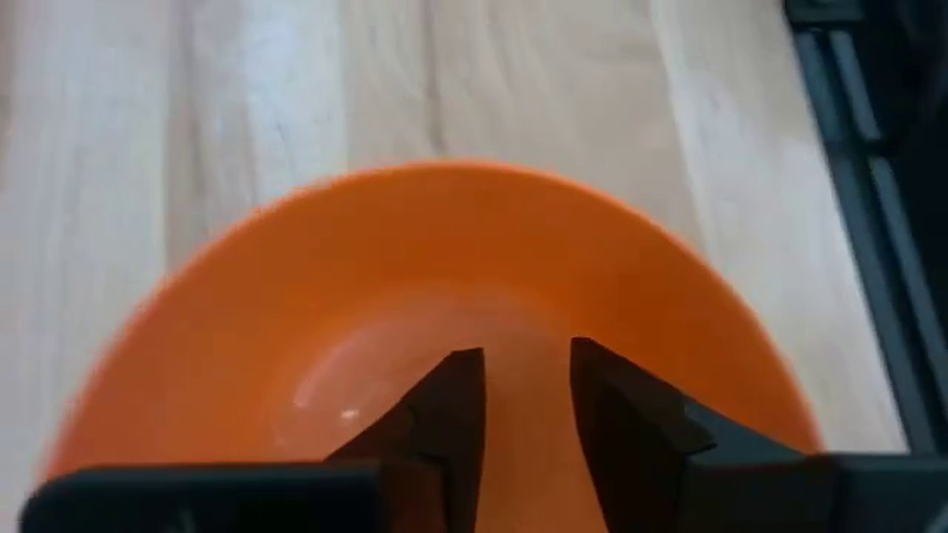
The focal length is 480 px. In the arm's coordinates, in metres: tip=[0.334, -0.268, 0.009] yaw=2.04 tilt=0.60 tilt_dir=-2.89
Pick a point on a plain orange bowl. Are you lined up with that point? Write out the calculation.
Plain orange bowl: pixel (501, 267)
Where the gripper would land if it went straight down: (503, 360)
Offset right in the image ≈ -0.002 m
Offset up in the image ≈ 0.022 m
Image right, in the arm's axes = (cos(yaw), sin(yaw)) = (cos(2.04), sin(2.04)) = (-0.452, 0.892)
Image up, in the arm's axes = (-sin(yaw), cos(yaw)) = (-0.892, -0.452)
Move = offset right × image right + offset up × image up = -0.002 × (-0.452, 0.892) + 0.022 × (-0.892, -0.452) = (-0.019, -0.012) m
Target = tip + move = (0.334, -0.268) + (-0.019, -0.012) = (0.315, -0.280) m
Length of the move = √((-0.019)² + (-0.012)²) = 0.022 m
Lined up (within 0.02 m)? 0.022 ≥ 0.02, so no
